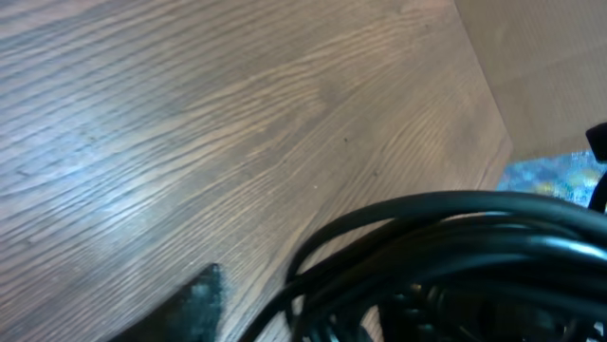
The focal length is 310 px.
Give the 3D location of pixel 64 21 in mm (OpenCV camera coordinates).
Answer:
(-184, -115, 233)

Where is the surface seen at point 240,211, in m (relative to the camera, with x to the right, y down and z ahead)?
(-0.062, 0.038, 0.297)

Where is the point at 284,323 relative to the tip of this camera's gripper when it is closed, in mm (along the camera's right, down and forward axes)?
(-19, 117, 210)

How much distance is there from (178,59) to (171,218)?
14.5cm

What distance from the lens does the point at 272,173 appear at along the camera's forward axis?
32.7 cm

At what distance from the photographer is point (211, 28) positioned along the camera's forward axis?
0.309 m

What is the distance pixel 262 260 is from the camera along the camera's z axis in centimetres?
30.3

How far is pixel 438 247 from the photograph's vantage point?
7.8 cm

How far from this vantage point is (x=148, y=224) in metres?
0.246

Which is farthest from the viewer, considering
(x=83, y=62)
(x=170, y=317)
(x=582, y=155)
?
(x=582, y=155)

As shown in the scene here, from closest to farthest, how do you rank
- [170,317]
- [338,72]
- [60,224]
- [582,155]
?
[170,317] → [60,224] → [338,72] → [582,155]

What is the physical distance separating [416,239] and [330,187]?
293 millimetres

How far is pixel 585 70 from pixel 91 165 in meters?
0.864

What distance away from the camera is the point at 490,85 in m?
0.753

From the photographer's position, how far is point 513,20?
0.659m

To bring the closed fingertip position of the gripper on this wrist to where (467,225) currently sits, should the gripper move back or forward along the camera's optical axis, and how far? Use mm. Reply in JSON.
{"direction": "back", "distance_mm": 18}

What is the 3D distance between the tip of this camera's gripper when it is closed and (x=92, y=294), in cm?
20.0

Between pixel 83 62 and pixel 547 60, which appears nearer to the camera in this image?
pixel 83 62

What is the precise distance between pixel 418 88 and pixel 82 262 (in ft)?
1.741

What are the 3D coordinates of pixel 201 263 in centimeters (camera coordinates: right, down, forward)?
(-8.9, 8.0, 26.7)

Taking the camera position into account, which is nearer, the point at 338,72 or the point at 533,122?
the point at 338,72

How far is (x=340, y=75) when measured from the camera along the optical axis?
42.0 centimetres

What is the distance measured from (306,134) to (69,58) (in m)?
0.229

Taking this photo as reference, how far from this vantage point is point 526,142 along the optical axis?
0.770 meters

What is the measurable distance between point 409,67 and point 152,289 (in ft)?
1.648

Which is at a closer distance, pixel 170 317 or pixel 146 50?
pixel 170 317

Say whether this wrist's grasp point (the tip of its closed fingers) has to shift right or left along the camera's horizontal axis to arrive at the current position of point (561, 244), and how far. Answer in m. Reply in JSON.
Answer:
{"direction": "right", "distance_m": 0.060}
